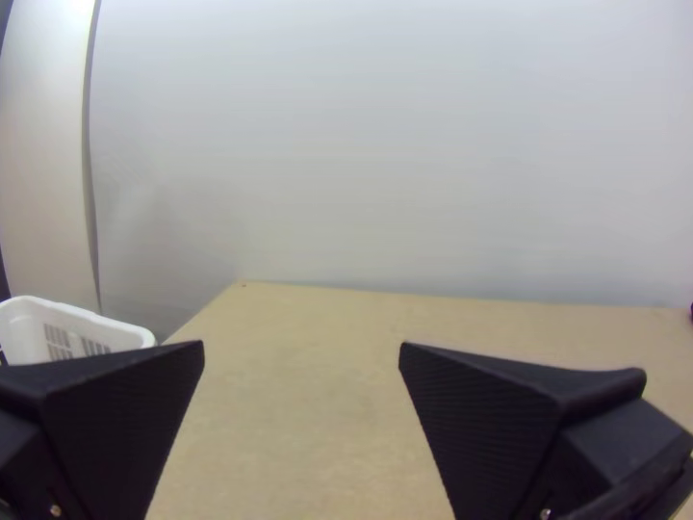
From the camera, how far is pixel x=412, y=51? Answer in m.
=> I'd estimate 0.468 metres.
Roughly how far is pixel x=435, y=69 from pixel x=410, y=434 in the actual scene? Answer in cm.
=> Roughly 52.3 centimetres in a straight line.
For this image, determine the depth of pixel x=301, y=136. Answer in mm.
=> The camera is 522 millimetres from pixel x=301, y=136.
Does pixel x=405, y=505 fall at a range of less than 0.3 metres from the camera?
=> Yes.
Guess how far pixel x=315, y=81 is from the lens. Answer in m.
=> Approximately 0.493 metres.
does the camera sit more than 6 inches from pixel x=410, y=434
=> Yes.
